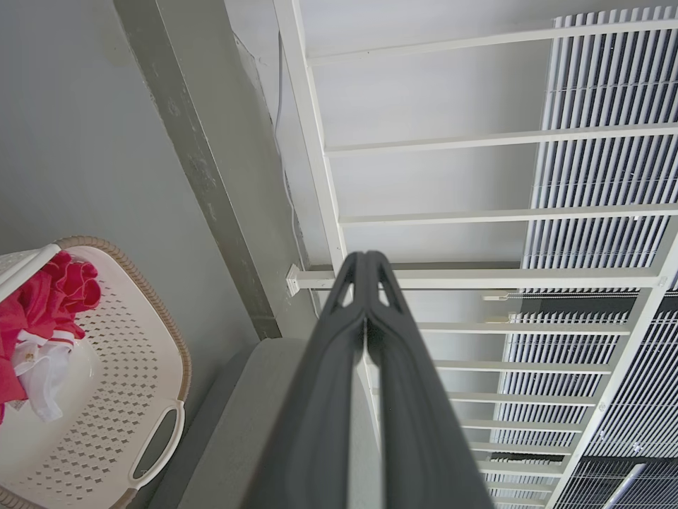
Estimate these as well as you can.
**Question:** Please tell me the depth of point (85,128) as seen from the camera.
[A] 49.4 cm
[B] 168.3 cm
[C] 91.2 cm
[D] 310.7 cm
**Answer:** A

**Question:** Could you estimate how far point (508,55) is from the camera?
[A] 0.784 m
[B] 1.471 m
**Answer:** A

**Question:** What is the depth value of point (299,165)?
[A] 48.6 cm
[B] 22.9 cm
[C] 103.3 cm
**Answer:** C

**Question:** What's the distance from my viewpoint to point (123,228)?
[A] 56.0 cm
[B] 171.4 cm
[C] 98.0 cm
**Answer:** A

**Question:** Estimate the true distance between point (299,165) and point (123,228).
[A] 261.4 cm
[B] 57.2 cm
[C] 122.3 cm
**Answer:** B

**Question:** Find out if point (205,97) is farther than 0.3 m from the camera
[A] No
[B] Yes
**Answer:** B

